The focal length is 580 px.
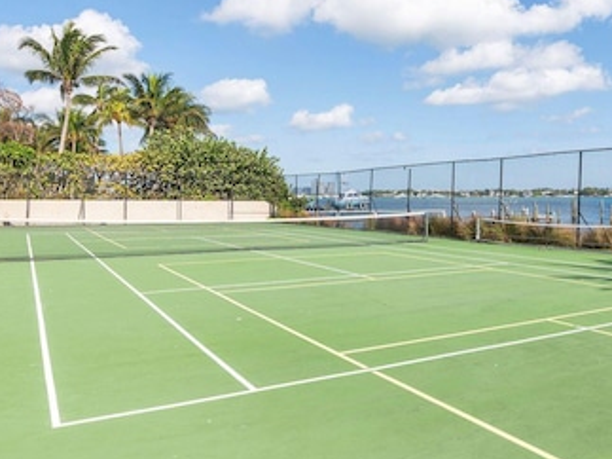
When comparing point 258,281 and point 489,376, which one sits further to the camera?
point 258,281

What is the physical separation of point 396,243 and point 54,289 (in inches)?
469

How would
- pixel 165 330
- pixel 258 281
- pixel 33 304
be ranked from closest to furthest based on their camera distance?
pixel 165 330, pixel 33 304, pixel 258 281

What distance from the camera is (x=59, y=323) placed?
7628 millimetres

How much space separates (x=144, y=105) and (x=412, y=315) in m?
40.8

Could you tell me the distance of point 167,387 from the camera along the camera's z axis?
502cm

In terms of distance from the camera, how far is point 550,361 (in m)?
5.38

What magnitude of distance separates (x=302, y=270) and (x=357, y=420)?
8.40 meters

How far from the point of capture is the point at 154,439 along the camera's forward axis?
400cm

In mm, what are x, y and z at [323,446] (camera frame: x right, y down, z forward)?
(128, 1371, 3721)

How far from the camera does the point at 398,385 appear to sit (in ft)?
15.8

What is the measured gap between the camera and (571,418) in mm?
3970

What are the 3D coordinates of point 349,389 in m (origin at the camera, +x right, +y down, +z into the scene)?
(0.38, 1.31, 4.78)

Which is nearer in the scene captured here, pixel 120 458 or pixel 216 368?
pixel 120 458

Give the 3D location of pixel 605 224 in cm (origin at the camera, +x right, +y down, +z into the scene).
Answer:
(972, -14, 1753)

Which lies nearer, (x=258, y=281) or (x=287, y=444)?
(x=287, y=444)

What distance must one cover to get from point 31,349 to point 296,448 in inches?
150

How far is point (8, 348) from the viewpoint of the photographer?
6.50 meters

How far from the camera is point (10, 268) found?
42.9 feet

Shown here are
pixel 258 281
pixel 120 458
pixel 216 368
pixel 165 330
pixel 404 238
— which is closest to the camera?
pixel 120 458

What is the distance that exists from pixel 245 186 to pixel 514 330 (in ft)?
94.7

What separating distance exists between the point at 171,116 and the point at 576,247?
115 ft

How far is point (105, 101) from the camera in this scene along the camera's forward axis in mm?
44835
